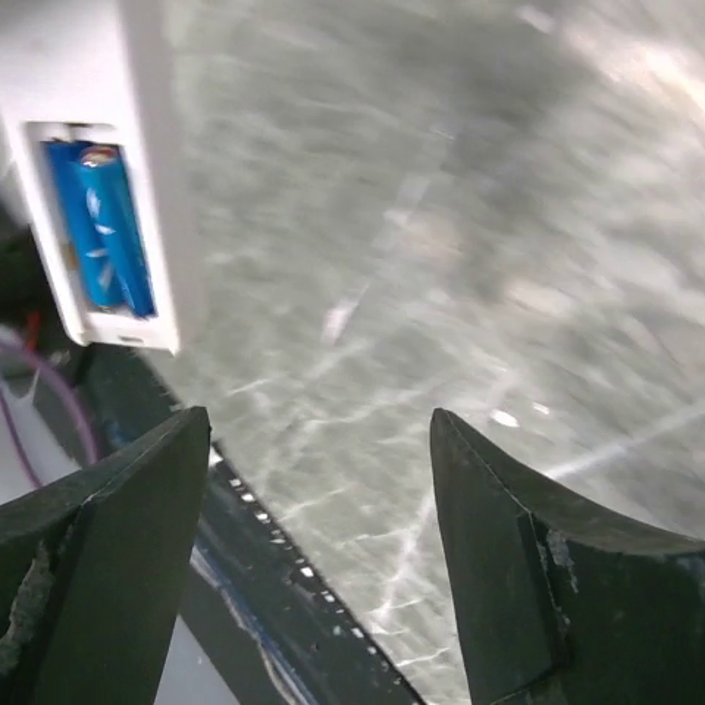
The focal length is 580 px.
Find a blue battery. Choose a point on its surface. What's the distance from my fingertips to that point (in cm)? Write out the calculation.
Where the fingertips would meet: pixel (317, 421), depth ≈ 14.9 cm
Blue battery: pixel (97, 270), depth ≈ 14.6 cm
Forward = object depth - fingertip depth = 14.6 - 14.9 = -0.3 cm
Right of the fingertips ≈ -5.6 cm
Down from the fingertips ≈ -3.8 cm
Total distance = √(forward² + right² + down²) = √((-0.3)² + (-5.6)² + (-3.8)²) = 6.8 cm
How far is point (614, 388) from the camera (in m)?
0.20
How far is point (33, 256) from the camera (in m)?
0.42
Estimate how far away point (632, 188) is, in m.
0.18
